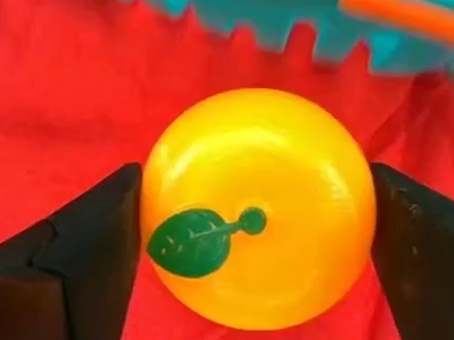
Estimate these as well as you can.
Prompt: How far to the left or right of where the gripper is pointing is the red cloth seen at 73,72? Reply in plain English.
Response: Maybe 3.1 inches to the left.

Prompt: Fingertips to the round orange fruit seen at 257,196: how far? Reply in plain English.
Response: Looks like 0.9 inches.

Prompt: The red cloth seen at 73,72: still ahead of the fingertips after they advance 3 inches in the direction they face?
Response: Yep

